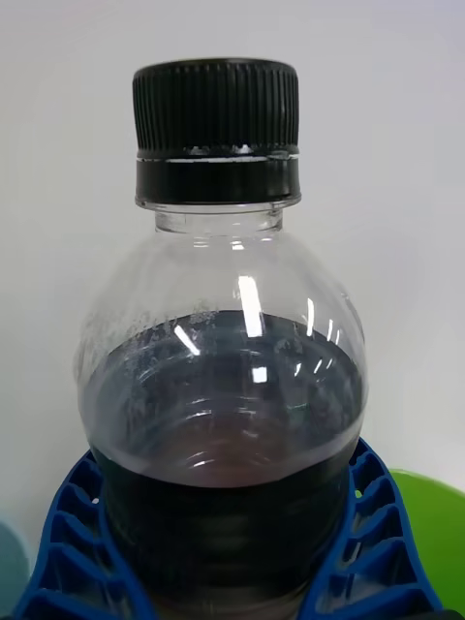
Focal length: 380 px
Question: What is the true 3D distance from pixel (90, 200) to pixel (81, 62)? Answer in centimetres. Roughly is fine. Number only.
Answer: 9

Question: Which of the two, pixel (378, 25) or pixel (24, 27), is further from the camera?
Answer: pixel (378, 25)

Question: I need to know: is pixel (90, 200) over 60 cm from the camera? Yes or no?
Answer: No.

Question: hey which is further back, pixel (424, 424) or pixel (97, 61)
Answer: pixel (424, 424)

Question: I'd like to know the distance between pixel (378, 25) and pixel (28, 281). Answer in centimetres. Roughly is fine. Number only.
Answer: 34

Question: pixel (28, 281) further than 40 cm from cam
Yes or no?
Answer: No.

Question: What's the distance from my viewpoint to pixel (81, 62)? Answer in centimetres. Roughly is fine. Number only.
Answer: 24

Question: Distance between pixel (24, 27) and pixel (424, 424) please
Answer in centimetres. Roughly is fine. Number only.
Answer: 56

